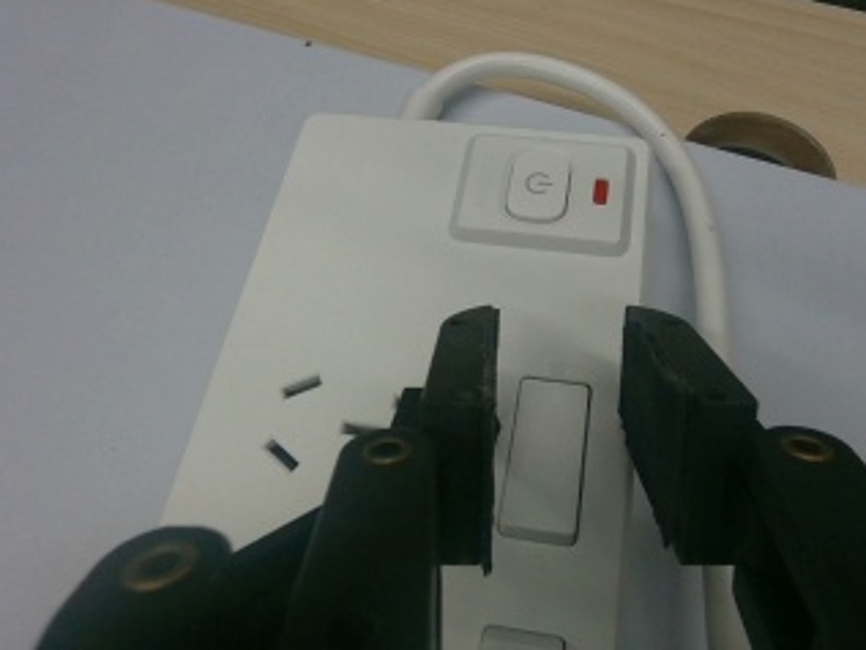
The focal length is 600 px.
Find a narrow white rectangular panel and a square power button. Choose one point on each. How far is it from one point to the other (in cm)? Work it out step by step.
Narrow white rectangular panel: at (542, 457), depth ≈ 10.9 cm
Square power button: at (539, 189), depth ≈ 13.0 cm
Gap in the image plane ≈ 5.4 cm
Depth gap = 13.0 - 10.9 = 2.1 cm
Distance = √(gap in the image plane² + depth gap²) = √(5.4² + 2.1²) = 5.8 cm
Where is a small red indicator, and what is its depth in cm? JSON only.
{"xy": [599, 192], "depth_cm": 12.9}
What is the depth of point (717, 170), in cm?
16.1
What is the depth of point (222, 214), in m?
0.166
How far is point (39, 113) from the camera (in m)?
0.186
